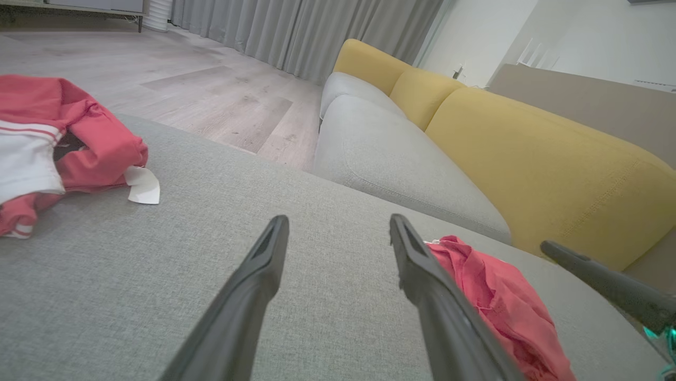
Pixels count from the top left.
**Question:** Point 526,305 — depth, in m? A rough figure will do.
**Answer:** 0.2m

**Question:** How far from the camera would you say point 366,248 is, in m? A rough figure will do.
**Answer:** 0.3m

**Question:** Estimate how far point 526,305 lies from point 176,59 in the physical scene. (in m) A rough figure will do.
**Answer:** 2.5m

